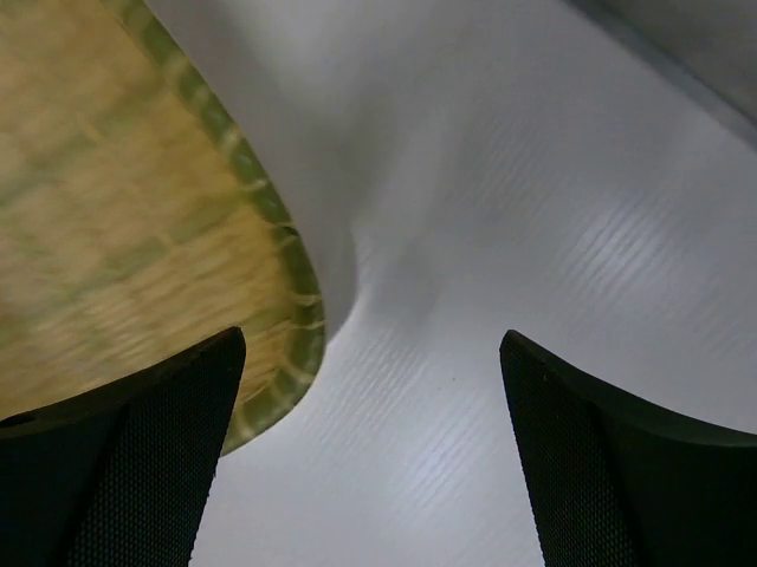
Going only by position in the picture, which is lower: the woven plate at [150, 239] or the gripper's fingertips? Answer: the gripper's fingertips
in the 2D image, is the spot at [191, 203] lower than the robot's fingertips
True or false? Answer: false
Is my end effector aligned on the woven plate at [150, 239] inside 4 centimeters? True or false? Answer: false
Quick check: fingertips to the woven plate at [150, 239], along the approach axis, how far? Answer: 4.9 centimeters
